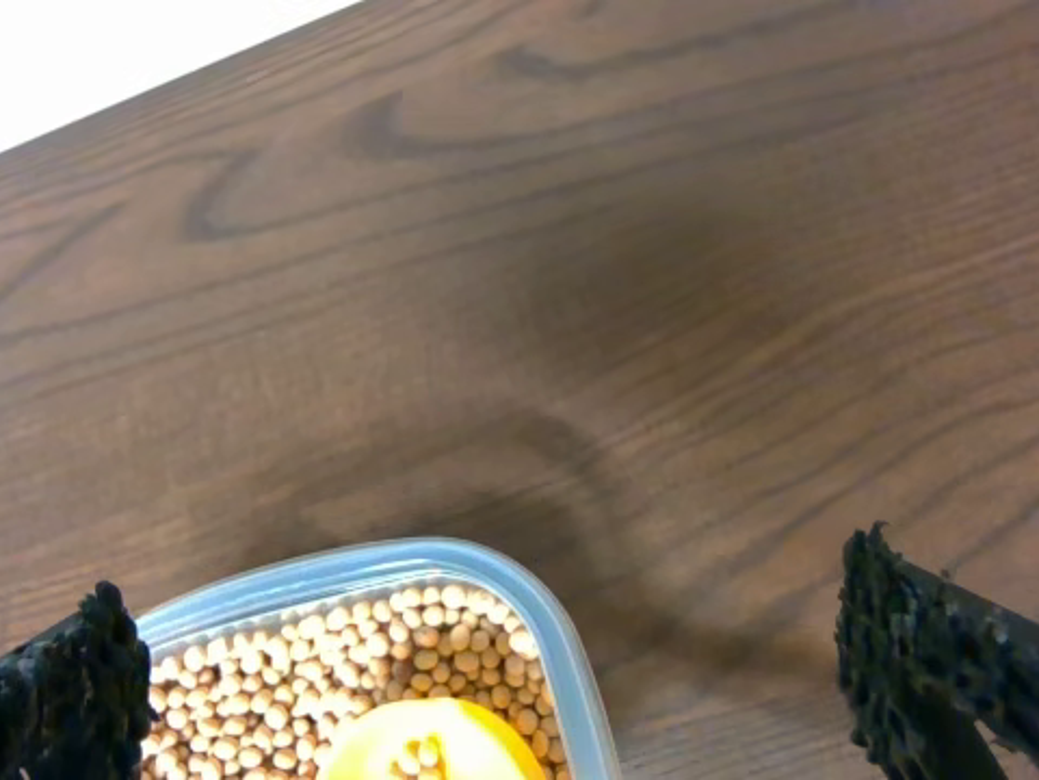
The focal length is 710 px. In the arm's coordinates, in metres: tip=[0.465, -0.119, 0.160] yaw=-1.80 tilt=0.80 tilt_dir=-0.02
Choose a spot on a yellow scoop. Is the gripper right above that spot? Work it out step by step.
Yellow scoop: pixel (451, 726)
Going straight down, the gripper lands at: (543, 646)
Offset right in the picture ≈ -0.023 m
Offset up in the picture ≈ -0.020 m
Picture right, in the arm's axes = (cos(yaw), sin(yaw)) = (cos(-1.80), sin(-1.80)) = (-0.227, -0.974)
Picture up, in the arm's axes = (-sin(yaw), cos(yaw)) = (0.974, -0.227)
Move = offset right × picture right + offset up × picture up = -0.023 × (-0.227, -0.974) + (-0.020) × (0.974, -0.227) = (-0.014, 0.027) m
Target = tip + move = (0.465, -0.119) + (-0.014, 0.027) = (0.451, -0.092) m
Length of the move = √((-0.014)² + 0.027²) = 0.030 m
Lined up (within 0.02 m)? 0.030 ≥ 0.02, so no
